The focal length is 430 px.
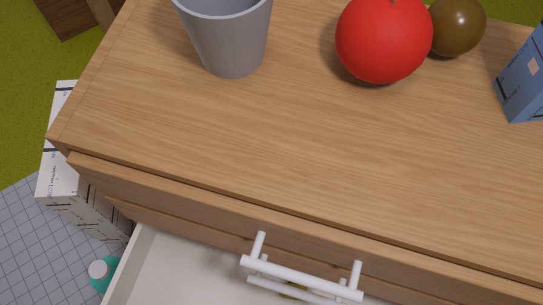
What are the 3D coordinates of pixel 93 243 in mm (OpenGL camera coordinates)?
(-358, -183, -866)

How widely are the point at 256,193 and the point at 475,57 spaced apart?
0.835ft

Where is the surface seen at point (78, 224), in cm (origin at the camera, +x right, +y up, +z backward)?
(-33.3, -12.5, -74.3)

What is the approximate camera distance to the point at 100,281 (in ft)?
2.292

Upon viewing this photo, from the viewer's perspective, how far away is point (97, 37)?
1976 millimetres

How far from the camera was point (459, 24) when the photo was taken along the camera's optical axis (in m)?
0.375

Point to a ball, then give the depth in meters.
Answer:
(456, 26), 0.375 meters

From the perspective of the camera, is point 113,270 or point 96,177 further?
point 113,270

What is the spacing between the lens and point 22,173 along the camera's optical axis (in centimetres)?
169.0

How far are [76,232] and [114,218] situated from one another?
0.573 ft

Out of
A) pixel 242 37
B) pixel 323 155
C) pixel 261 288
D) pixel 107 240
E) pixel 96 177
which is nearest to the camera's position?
pixel 242 37

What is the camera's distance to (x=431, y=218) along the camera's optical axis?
0.353 m

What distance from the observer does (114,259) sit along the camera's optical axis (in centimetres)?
72.8

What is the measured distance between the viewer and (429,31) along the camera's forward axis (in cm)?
35.8

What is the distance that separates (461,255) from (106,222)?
1.933 ft

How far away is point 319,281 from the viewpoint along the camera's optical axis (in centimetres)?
38.2

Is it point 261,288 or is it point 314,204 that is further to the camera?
point 261,288

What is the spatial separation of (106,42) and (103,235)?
1.587 feet
